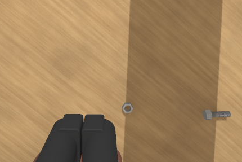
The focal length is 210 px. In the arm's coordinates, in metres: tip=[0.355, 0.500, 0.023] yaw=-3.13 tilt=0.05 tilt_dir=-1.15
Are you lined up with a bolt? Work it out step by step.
Bolt: at (215, 114)
Spot straight below the gripper: (97, 78)
Error right in the image ≈ 0.120 m
Error up in the image ≈ -0.032 m
Image right, in the arm's axes = (cos(yaw), sin(yaw)) = (cos(-3.13), sin(-3.13)) = (-1.000, -0.012)
Image up, in the arm's axes = (-sin(yaw), cos(yaw)) = (0.012, -1.000)
Move = error right × image right + error up × image up = 0.120 × (-1.000, -0.012) + (-0.032) × (0.012, -1.000) = (-0.120, 0.031) m
Target = tip + move = (0.355, 0.500) + (-0.120, 0.031) = (0.235, 0.531) m
Distance to move = √((-0.120)² + 0.031²) = 0.124 m
Lined up (within 0.02 m)? 0.124 ≥ 0.02, so no
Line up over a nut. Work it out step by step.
Nut: at (129, 110)
Spot straight below the gripper: (97, 78)
Error right in the image ≈ 0.034 m
Error up in the image ≈ -0.032 m
Image right, in the arm's axes = (cos(yaw), sin(yaw)) = (cos(-3.13), sin(-3.13)) = (-1.000, -0.012)
Image up, in the arm's axes = (-sin(yaw), cos(yaw)) = (0.012, -1.000)
Move = error right × image right + error up × image up = 0.034 × (-1.000, -0.012) + (-0.032) × (0.012, -1.000) = (-0.034, 0.032) m
Target = tip + move = (0.355, 0.500) + (-0.034, 0.032) = (0.321, 0.532) m
Distance to move = √((-0.034)² + 0.032²) = 0.047 m
Lined up before the move (within 0.02 m)? 0.047 ≥ 0.02, so no
